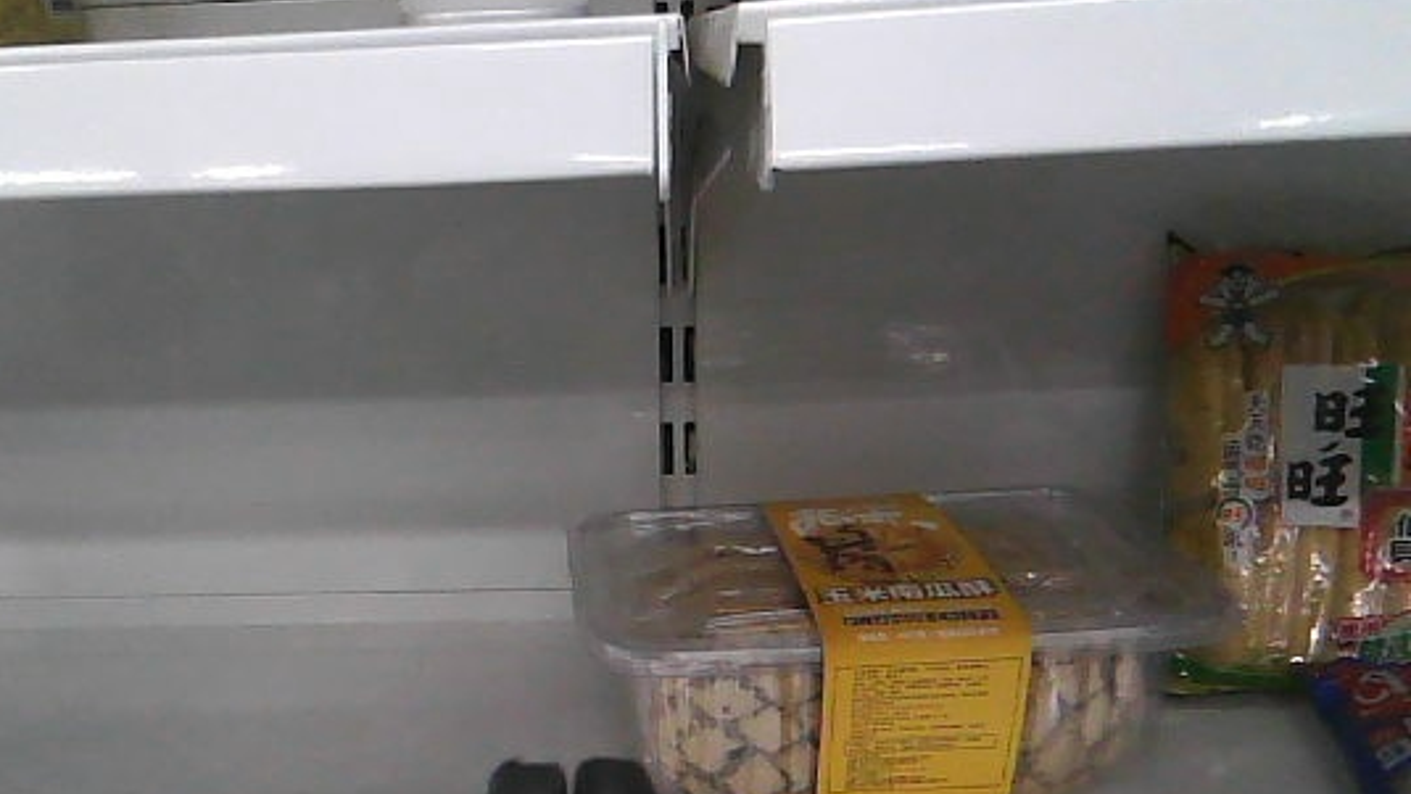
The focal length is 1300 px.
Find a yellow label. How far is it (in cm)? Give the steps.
Position in the image: (921, 626)
Edge pixels: (824, 670), (1030, 639)
Span in the image = √((1030 - 824)² + (670 - 639)²) = 208 px
True span ≈ 7.3 cm
Depth = focal length × true span / span in the image = 1300 × 7.3 / 208 = 45.6 cm
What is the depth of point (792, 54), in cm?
24.6
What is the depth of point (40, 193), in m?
0.29
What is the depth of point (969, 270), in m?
0.62
